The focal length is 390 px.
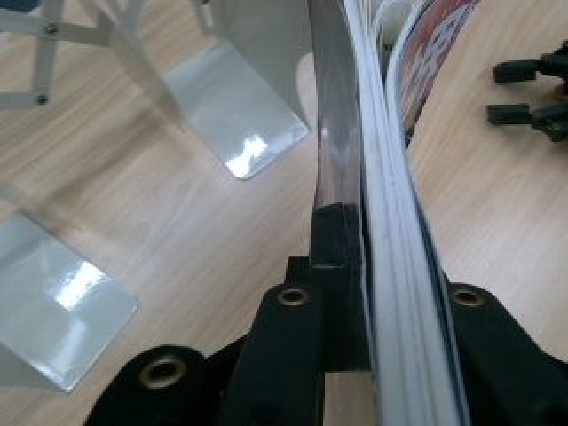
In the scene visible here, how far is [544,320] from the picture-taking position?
1.073 ft

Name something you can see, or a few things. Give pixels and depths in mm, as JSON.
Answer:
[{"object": "rack", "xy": [41, 300], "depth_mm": 327}]

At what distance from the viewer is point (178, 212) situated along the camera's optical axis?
34.8cm

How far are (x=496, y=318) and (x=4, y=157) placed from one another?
0.410m

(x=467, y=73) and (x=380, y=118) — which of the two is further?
(x=467, y=73)

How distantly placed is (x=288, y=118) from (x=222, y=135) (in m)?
0.065

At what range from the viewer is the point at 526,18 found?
0.414m

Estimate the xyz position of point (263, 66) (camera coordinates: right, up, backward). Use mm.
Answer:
(-18, 137, -362)

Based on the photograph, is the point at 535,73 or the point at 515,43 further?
the point at 515,43

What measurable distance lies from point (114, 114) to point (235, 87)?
0.114 metres

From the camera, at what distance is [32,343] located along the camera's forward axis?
1.044 feet

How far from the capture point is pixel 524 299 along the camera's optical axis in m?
0.332

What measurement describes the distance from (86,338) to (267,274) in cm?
15.2

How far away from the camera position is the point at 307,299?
2.95 inches

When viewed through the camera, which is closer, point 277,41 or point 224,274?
point 277,41

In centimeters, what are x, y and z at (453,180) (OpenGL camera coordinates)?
(16.5, 3.2, -36.1)

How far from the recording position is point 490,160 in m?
0.367

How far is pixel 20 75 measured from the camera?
37.6 centimetres
